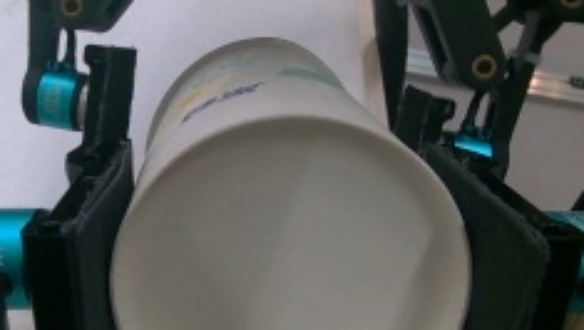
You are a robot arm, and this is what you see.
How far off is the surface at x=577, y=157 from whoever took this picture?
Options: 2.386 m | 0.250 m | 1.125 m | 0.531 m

1.125 m

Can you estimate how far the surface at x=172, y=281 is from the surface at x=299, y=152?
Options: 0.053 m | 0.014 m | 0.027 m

0.027 m

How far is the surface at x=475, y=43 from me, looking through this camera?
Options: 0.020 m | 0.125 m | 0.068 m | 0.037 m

0.125 m

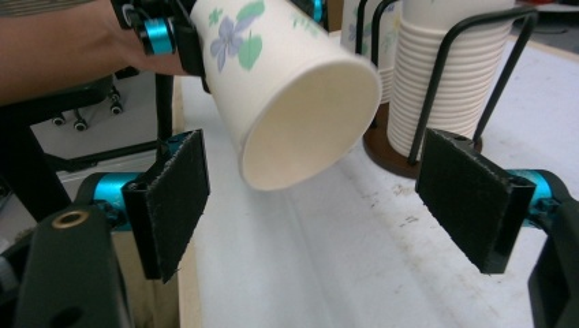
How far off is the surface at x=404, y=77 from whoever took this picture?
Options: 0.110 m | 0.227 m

0.227 m

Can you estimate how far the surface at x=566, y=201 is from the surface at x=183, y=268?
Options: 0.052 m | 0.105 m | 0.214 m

0.214 m

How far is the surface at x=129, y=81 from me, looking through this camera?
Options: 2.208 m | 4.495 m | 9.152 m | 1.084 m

2.208 m

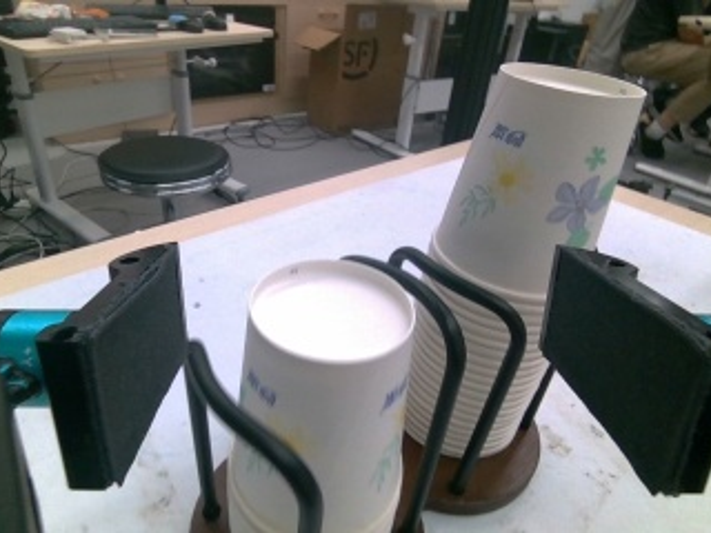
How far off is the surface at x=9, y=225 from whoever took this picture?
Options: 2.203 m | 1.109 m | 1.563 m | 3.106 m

1.563 m

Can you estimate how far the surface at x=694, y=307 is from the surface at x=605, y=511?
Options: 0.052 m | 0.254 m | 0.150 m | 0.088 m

0.254 m

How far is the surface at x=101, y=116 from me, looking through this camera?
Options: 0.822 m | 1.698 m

1.698 m

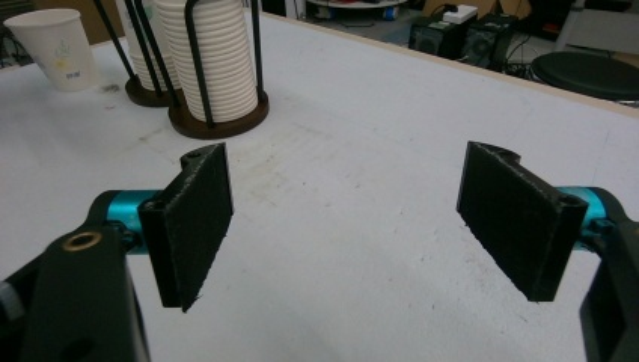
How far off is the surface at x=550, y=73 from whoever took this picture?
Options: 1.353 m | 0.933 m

0.933 m

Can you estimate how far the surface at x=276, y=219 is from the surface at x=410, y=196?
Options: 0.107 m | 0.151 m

0.107 m

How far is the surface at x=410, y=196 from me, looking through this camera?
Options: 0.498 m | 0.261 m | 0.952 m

0.261 m

